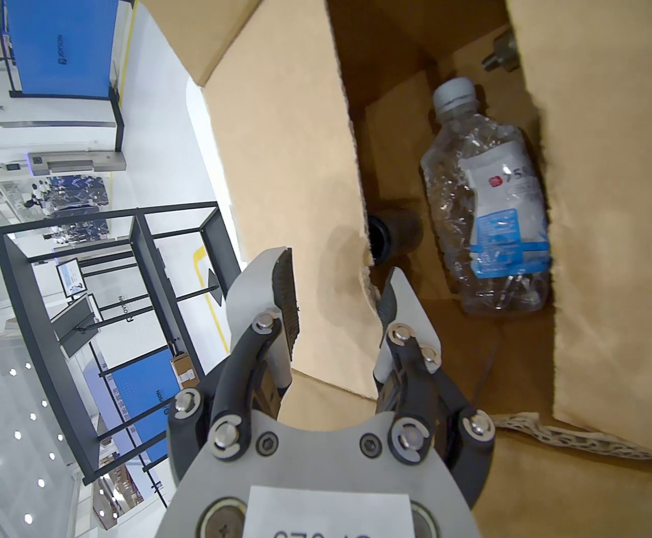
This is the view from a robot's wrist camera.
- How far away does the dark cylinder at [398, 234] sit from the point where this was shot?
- Approximately 0.21 m.
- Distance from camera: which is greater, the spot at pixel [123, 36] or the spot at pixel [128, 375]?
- The spot at pixel [128, 375].
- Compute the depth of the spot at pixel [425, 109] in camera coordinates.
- Approximately 0.22 m.
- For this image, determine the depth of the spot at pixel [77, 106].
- Approximately 2.69 m.
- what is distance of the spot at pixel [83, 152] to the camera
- Approximately 3.09 m.
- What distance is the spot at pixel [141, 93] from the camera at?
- Approximately 2.32 m.
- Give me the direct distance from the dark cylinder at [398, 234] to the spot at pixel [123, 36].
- Approximately 3.80 m.
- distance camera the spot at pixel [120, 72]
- Approximately 2.58 m.
